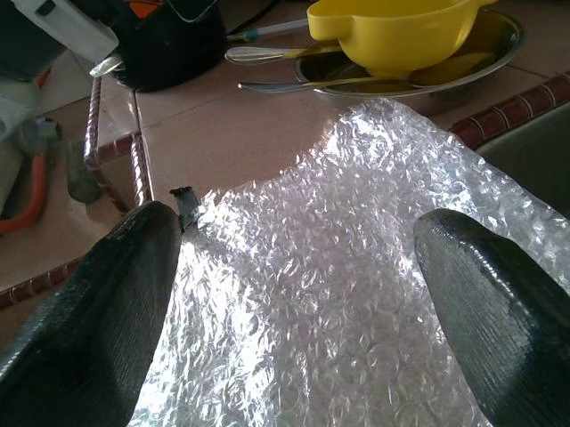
<question>Could you estimate how much farther the spot at column 516, row 131 is from the camera than the bubble wrap seen at column 356, row 266 in centimetres? Roughly is fine.</question>
<answer>9</answer>
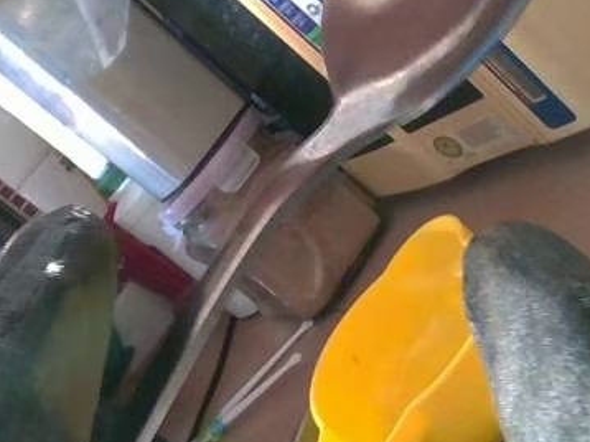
<question>Could you estimate how much farther the spot at column 150, row 0 is from the camera than the spot at column 14, row 355 in centimetres? Roughly is fine.</question>
<answer>42</answer>
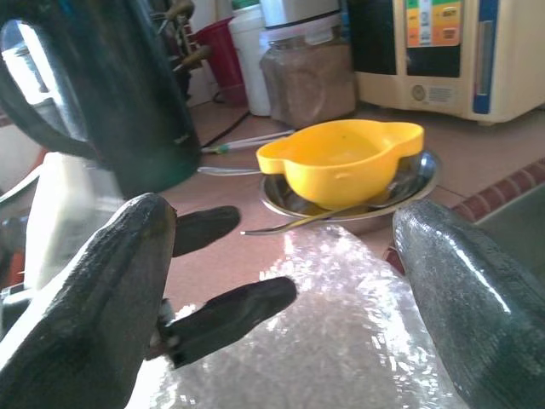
<question>Could you estimate how much farther the spoon seen at column 298, row 221 is from the camera than the spot at column 393, row 301 in centimetres? Roughly is fine.</question>
<answer>10</answer>
